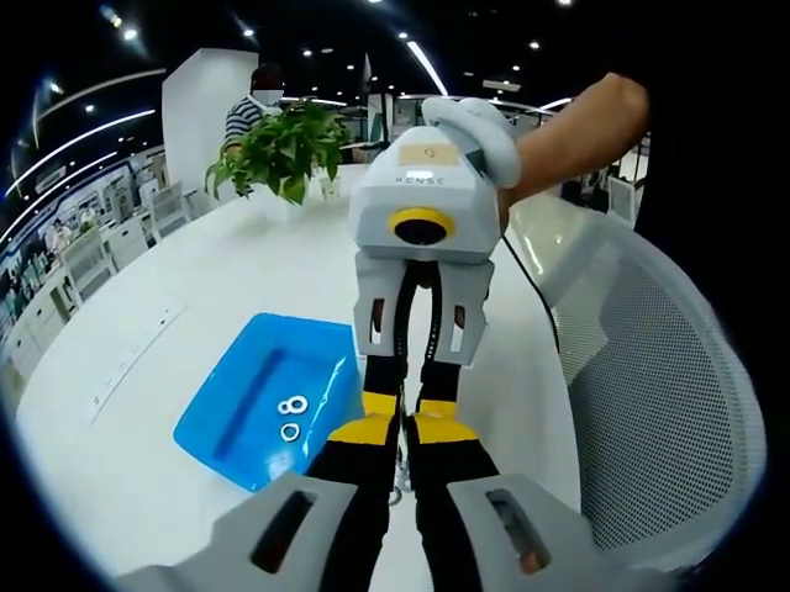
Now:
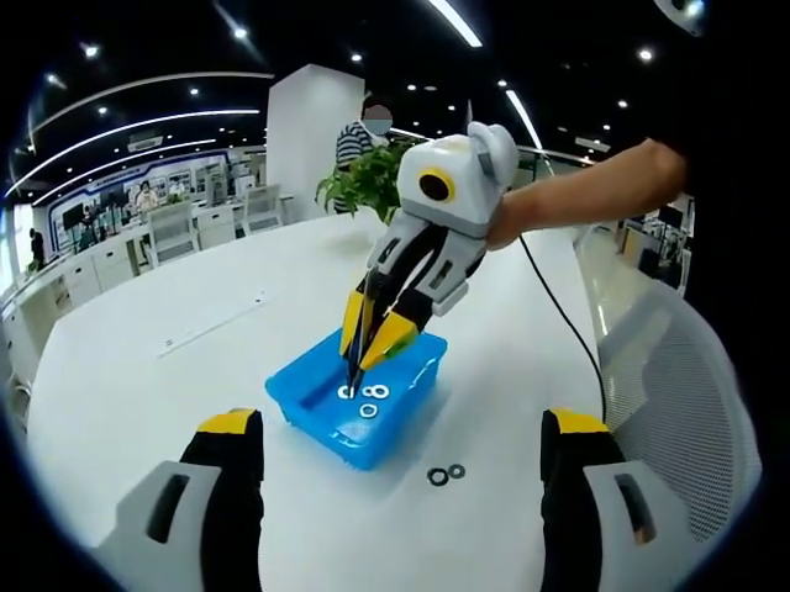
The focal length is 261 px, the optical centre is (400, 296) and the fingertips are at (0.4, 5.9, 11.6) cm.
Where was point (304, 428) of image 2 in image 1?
[228, 476]
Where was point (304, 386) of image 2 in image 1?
[217, 421]
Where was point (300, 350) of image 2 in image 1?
[203, 378]
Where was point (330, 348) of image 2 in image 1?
[235, 361]
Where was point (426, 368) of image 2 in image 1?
[336, 372]
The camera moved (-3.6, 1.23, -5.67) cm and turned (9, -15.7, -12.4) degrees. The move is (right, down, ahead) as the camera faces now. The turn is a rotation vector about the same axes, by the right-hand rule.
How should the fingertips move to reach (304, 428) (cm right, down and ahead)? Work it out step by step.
Same point in image 1: (228, 476)
Lens distortion: too large to triangulate
Estimated depth ≈ 20.7 cm
Right of the camera ≈ -8.9 cm
Down from the camera ≈ 12.2 cm
From the fingertips = (right, down, depth) - fingertips = (-8.9, 12.2, 20.7) - (0.4, 5.9, 11.6) = (-9.3, 6.3, 9.1) cm
Between the fingers? no
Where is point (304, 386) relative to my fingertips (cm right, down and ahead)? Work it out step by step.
Same point in image 1: (217, 421)
Lens distortion: too large to triangulate
Estimated depth ≈ 25.9 cm
Right of the camera ≈ -10.5 cm
Down from the camera ≈ 9.8 cm
From the fingertips = (right, down, depth) - fingertips = (-10.5, 9.8, 25.9) - (0.4, 5.9, 11.6) = (-10.9, 3.9, 14.3) cm
Between the fingers? no
